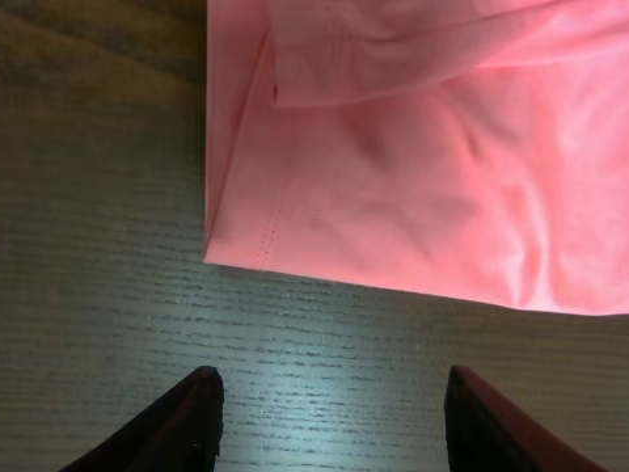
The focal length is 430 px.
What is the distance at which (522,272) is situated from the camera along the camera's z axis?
6.22 inches

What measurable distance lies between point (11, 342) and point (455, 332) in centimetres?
16.3

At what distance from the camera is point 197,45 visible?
5.32 inches

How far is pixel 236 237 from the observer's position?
14.6cm

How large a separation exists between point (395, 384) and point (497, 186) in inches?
3.39

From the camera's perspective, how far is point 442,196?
15.2 centimetres

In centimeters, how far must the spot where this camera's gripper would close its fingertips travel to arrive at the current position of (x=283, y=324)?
6.5

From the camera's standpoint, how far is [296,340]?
16.1 centimetres

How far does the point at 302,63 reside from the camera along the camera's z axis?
13.8 cm

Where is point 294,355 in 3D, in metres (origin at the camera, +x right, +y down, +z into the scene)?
(-0.008, 0.046, 0.162)

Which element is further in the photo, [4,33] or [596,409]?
[596,409]

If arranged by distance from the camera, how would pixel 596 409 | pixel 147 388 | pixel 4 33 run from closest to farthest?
pixel 4 33, pixel 147 388, pixel 596 409

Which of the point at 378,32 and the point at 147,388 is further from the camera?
the point at 147,388

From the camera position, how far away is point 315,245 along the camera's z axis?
14.8cm

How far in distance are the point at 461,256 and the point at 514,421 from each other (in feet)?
0.31

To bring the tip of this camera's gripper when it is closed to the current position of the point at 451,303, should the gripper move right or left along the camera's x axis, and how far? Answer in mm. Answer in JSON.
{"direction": "right", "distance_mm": 51}

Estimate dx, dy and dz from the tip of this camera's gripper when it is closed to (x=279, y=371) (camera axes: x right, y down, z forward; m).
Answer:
(-0.015, 0.018, 0.068)

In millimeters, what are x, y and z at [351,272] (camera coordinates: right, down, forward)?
(13, 13, 148)

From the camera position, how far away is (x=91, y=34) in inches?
5.19

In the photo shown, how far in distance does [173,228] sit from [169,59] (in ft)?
0.18

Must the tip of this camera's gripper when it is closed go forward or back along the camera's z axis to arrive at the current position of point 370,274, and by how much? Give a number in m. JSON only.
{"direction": "forward", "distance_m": 0.054}

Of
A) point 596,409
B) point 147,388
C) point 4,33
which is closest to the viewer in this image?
point 4,33

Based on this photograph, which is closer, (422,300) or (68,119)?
(68,119)

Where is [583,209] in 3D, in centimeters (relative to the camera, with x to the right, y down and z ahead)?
(10.2, -1.0, 15.8)

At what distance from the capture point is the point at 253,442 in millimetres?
169

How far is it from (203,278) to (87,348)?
0.05m

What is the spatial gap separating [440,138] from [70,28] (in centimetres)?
12.3
